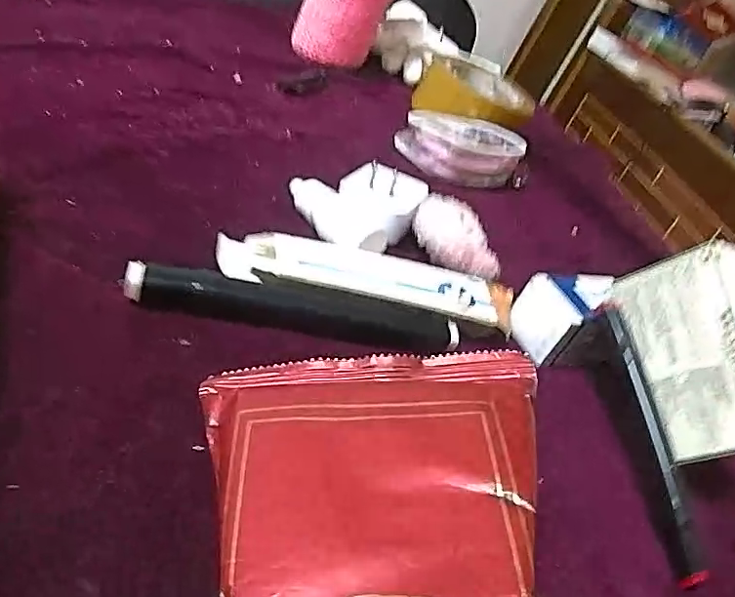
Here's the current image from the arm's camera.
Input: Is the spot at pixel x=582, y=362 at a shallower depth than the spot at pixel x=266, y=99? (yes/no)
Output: yes
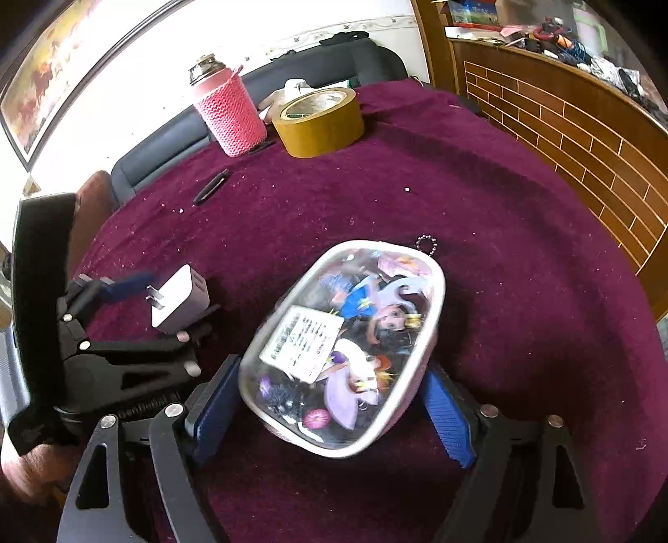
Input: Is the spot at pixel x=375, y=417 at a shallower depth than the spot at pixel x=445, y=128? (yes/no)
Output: yes
